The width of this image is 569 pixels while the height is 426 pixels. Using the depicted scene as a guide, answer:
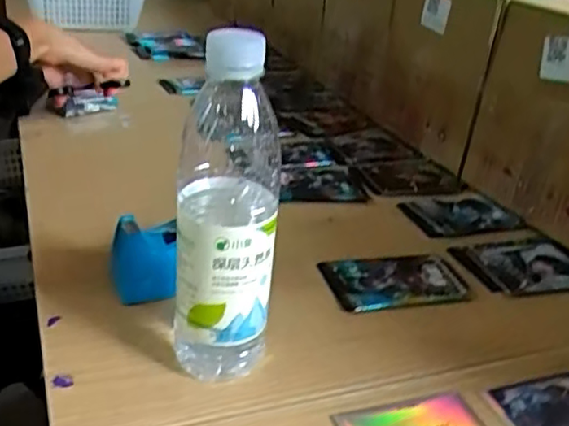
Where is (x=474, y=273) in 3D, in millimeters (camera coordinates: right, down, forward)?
(173, 55, 590)

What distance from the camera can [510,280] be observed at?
58.9 centimetres

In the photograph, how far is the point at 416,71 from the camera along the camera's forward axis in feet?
2.846

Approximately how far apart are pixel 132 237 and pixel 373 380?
0.214 metres

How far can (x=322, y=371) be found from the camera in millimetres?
454

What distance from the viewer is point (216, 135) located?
0.386 meters

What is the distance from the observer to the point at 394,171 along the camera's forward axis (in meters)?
0.795

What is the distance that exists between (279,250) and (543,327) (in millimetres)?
228

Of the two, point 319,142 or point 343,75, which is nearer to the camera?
point 319,142

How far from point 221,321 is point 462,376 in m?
0.189

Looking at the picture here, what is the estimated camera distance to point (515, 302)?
56.5 centimetres

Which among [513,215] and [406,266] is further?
[513,215]

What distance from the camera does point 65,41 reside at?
0.657 metres

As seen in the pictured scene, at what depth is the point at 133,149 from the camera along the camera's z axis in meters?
0.929

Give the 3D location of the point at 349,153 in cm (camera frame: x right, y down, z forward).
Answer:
(8.4, -7.7, 82.8)

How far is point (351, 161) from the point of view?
0.808m

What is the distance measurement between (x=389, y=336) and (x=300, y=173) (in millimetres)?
281

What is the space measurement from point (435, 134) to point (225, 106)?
522 millimetres

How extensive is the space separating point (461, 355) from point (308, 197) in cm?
26.9

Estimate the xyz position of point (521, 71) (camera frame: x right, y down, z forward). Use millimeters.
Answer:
(254, -152, 693)

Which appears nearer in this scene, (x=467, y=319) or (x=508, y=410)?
(x=508, y=410)

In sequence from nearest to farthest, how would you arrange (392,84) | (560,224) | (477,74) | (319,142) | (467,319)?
(467,319) < (560,224) < (477,74) < (319,142) < (392,84)

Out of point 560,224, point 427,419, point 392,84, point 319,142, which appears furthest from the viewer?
point 392,84
